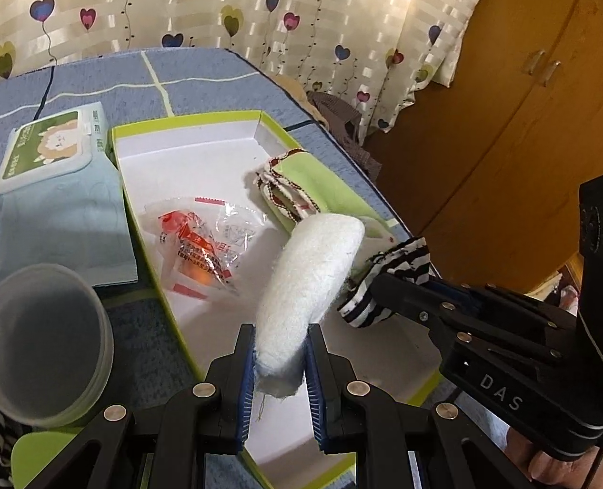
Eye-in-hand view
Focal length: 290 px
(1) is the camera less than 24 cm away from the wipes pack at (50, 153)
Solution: yes
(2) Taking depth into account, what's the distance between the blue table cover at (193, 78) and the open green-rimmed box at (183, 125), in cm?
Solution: 18.6 cm
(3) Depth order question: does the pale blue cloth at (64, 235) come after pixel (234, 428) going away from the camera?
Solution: yes
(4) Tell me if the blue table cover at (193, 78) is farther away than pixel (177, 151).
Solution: yes
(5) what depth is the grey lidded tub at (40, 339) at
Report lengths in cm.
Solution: 7.7 cm
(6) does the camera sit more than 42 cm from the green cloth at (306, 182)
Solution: no
